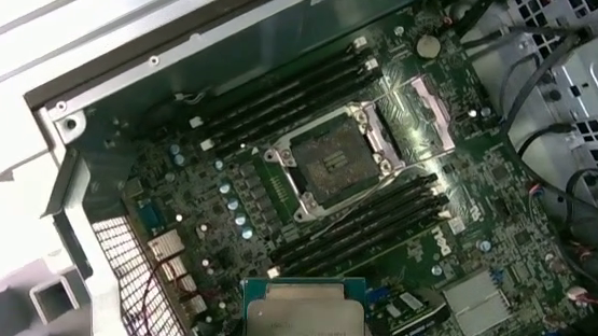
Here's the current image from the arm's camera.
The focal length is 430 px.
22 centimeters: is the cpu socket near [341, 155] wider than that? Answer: no
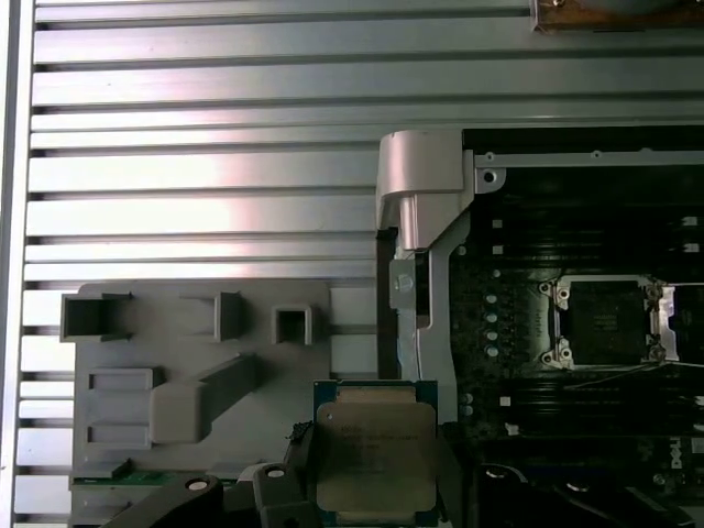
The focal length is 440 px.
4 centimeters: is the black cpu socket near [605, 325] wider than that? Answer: yes
